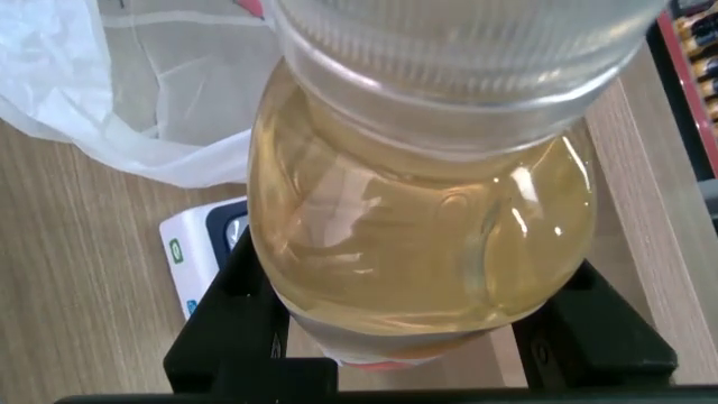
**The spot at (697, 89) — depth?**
138 cm

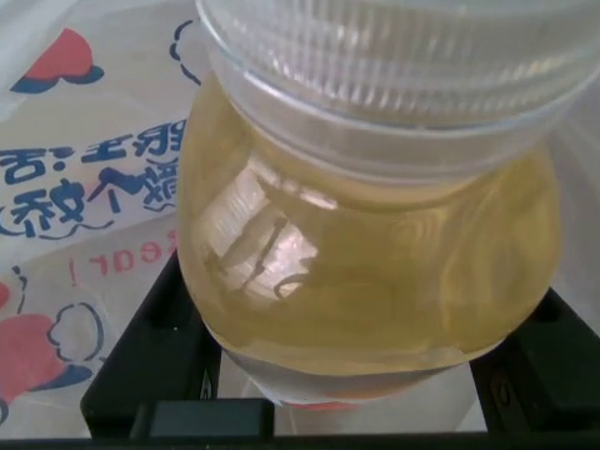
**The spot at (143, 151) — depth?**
20 cm

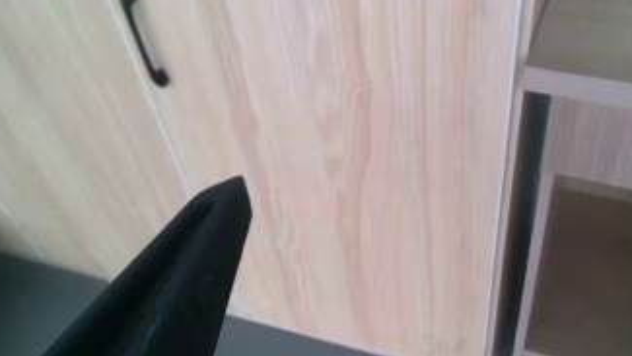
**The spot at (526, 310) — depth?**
83 cm

